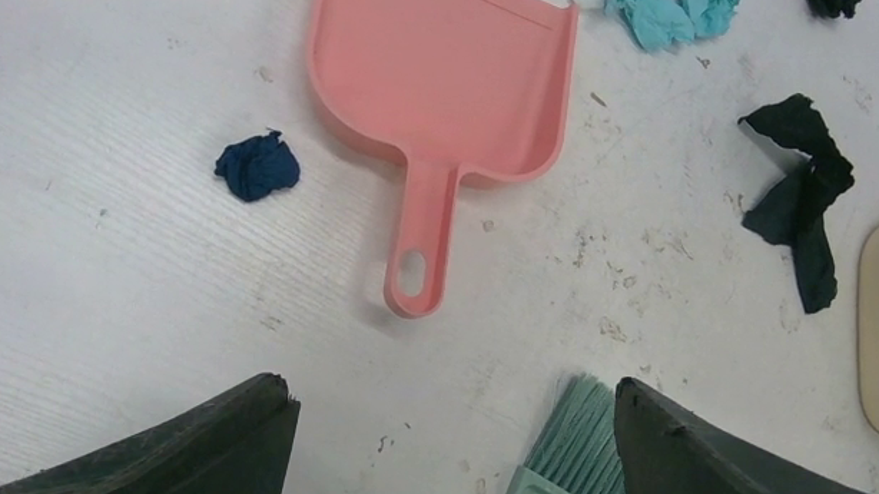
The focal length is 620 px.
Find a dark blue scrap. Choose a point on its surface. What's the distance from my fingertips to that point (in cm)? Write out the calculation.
Where the fingertips would meet: at (449, 386), depth ~ 14.9 cm
Dark blue scrap: at (256, 163), depth ~ 28.0 cm
Ahead = object depth - fingertip depth = 28.0 - 14.9 = 13.1 cm
Right of the fingertips ~ -9.2 cm
Down from the fingertips ~ -8.6 cm
Straight-line distance = sqrt(ahead**2 + right**2 + down**2) = sqrt(13.1**2 + (-9.2)**2 + (-8.6)**2) = 18.2 cm
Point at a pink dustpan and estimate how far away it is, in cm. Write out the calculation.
Location: (441, 50)
Edges: (333, 129), (557, 154)
Apparent size = sqrt((557 - 333)**2 + (154 - 129)**2) = 225 px
Physical size ~ 11.8 cm
Depth = focal length * physical size / apparent size = 620 * 11.8 / 225 = 32.5 cm
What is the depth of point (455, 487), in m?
0.336
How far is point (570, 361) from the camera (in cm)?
36.5
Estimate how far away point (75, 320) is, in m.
0.267
